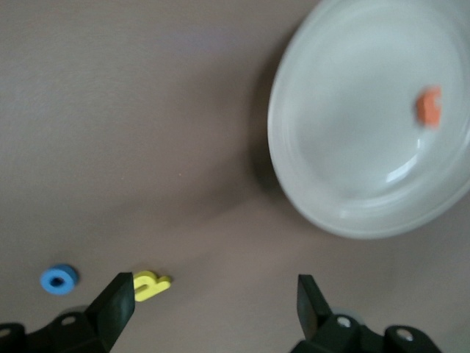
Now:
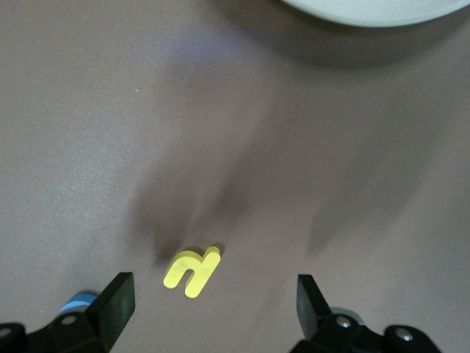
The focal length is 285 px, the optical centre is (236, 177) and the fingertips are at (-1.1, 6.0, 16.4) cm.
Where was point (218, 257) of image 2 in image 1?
[168, 284]
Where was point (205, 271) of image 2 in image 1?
[155, 290]
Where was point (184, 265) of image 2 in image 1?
[144, 281]
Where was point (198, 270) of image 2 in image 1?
[151, 287]
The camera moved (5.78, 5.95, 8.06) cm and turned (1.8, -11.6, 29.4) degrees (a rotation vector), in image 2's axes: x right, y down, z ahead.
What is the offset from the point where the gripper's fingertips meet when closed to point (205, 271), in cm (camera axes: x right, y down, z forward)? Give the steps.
In image 1: (155, 290)
Lens distortion: small
Without the rotation = (155, 290) rotated by (-1.8, 11.6, -29.4) degrees = (279, 309)
Parallax in x = 279 - 205 = 74 px
Pixels from centre = 279 - 236 = 43 px
Depth = (focal length * move right - pixels from centre * move ahead) / parallax = (285 * 5.78 - 43 * 8.06) / 74 = (1647.3 - 346.58) / 74 = 1300.72 / 74 = 17.6 cm
Right of the camera = (x - centre x) * depth / focal length = (205 - 236) * 17.6 / 285 = -1.9 cm
Down from the camera = (y - centre y) * depth / focal length = (271 - 177) * 17.6 / 285 = 5.8 cm
Offset = (right, down, depth) - fingertips = (-1.9, 5.8, 17.6) - (-1.1, 6.0, 16.4) = (-0.8, -0.2, 1.2) cm
Is that point where the fingertips would close? maybe
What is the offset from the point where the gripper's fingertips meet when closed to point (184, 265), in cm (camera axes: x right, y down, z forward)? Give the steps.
In image 1: (144, 281)
Lens distortion: small
Without the rotation = (144, 281) rotated by (-1.8, 11.6, -29.4) degrees = (265, 306)
Parallax in x = 265 - 184 = 81 px
Pixels from centre = 265 - 236 = 29 px
Depth = (focal length * move right - pixels from centre * move ahead) / parallax = (285 * 5.78 - 29 * 8.06) / 81 = (1647.3 - 233.74) / 81 = 1413.56 / 81 = 17.5 cm
Right of the camera = (x - centre x) * depth / focal length = (184 - 236) * 17.5 / 285 = -3.2 cm
Down from the camera = (y - centre y) * depth / focal length = (265 - 177) * 17.5 / 285 = 5.4 cm
Offset = (right, down, depth) - fingertips = (-3.2, 5.4, 17.5) - (-1.1, 6.0, 16.4) = (-2.1, -0.6, 1.1) cm
Is that point where the fingertips would close? maybe
